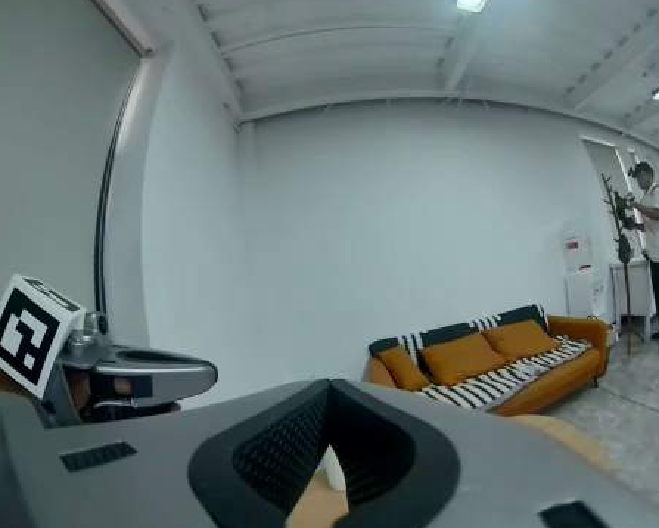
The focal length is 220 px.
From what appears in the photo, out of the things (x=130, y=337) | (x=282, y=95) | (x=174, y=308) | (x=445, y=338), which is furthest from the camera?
(x=282, y=95)

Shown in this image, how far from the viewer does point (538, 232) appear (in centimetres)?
160.2

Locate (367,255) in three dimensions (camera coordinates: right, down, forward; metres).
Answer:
(0.291, -0.062, 1.671)

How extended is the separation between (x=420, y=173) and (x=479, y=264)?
0.904m

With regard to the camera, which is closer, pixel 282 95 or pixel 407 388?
pixel 407 388

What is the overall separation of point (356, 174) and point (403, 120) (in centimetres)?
73.8

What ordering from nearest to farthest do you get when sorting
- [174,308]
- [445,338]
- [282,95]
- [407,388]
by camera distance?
[174,308], [407,388], [445,338], [282,95]

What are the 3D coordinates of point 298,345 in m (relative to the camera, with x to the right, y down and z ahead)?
(-0.238, 0.624, 1.627)

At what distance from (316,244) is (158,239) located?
108.9 centimetres

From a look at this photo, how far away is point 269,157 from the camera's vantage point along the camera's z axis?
5.846 ft

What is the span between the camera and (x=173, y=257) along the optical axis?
2.838ft

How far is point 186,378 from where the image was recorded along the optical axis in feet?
0.535

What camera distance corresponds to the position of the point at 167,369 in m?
0.152

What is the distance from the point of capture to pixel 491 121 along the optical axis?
1735 mm

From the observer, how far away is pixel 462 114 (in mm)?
1757

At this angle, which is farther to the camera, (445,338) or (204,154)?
(445,338)

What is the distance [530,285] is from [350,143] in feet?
6.603

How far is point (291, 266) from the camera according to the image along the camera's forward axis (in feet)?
5.526

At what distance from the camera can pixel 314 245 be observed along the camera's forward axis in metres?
1.693

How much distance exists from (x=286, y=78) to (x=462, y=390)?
2616 mm

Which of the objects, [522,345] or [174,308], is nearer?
[174,308]

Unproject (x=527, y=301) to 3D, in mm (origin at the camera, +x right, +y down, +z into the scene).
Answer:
(1730, 319, 1546)

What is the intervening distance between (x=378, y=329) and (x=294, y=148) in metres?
1.643
